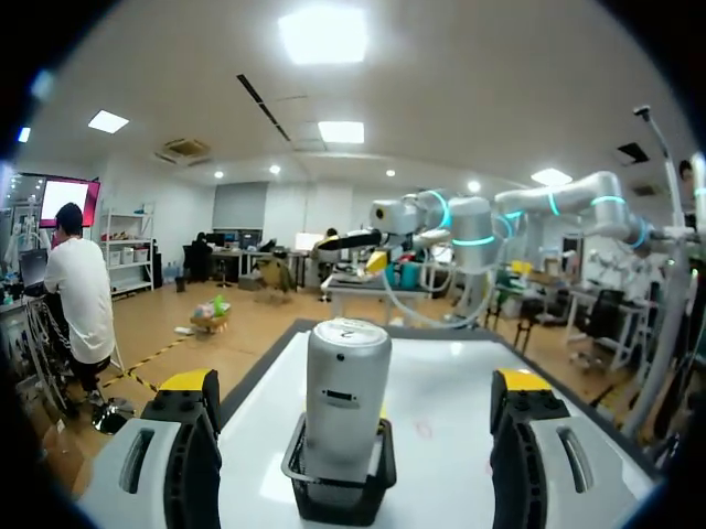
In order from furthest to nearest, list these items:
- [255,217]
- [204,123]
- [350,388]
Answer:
[255,217] → [204,123] → [350,388]

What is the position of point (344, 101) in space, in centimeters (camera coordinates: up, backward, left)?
(192.0, -211.1, 15.7)

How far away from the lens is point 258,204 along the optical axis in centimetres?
479.4

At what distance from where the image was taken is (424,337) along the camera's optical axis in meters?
0.643

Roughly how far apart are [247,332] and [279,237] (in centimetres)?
295.3

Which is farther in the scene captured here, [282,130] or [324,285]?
[282,130]

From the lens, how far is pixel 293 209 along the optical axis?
481.7cm

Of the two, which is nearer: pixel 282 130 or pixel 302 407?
pixel 302 407

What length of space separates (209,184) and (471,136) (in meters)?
5.743

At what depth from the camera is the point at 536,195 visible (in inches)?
22.06

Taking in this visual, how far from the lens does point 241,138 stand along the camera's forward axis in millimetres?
2828

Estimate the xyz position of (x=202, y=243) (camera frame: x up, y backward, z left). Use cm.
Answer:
(67.9, -444.1, 355.5)

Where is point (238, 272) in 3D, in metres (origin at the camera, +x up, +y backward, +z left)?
(0.000, -4.694, 2.646)

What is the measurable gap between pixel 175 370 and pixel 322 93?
2953 mm

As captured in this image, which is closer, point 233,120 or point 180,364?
point 180,364

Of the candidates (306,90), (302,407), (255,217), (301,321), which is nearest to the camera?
(302,407)

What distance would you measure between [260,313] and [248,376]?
2892 millimetres

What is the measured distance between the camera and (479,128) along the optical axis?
7.326 feet

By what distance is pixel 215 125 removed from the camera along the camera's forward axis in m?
2.261

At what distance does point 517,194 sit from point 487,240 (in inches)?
13.62

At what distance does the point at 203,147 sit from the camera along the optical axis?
2847mm

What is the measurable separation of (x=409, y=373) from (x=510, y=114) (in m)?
2.795

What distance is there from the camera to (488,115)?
1.887m
